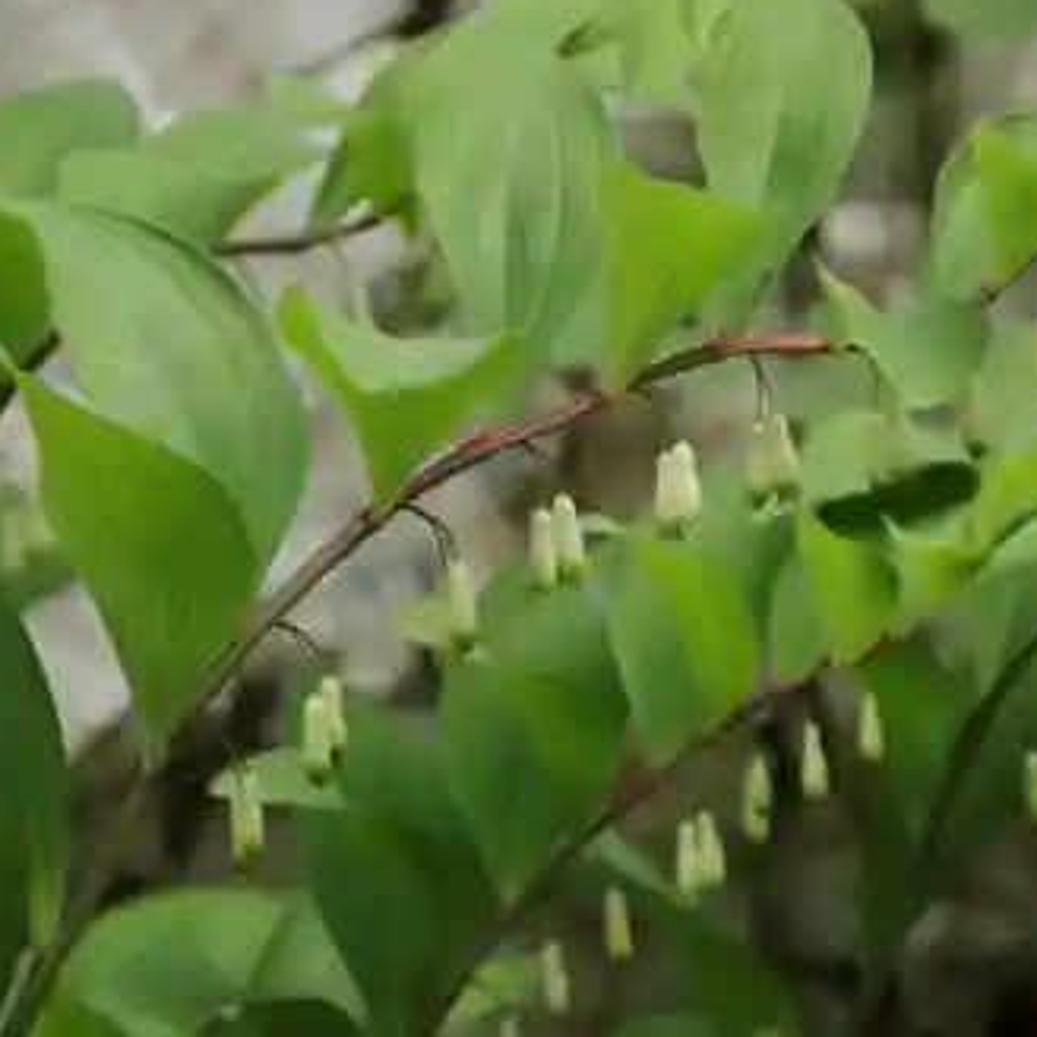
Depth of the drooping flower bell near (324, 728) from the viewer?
Its depth is about 72.1 centimeters.

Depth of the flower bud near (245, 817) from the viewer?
Its depth is about 71.6 centimeters.

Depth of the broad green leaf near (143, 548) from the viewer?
Its depth is about 64.7 centimeters.

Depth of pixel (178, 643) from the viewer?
Its depth is about 65.5 centimeters.

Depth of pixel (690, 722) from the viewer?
Its depth is about 75.0 centimeters.

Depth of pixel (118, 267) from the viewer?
Its depth is about 64.7 centimeters.

